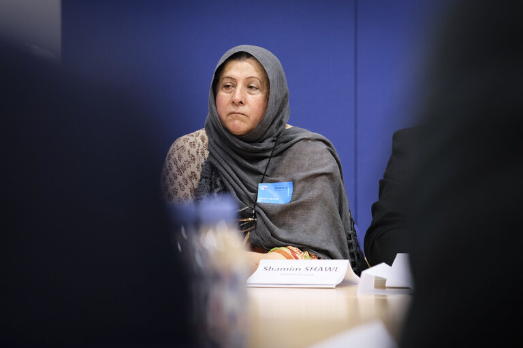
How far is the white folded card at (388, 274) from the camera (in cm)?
431.2
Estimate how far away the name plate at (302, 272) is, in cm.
451.5
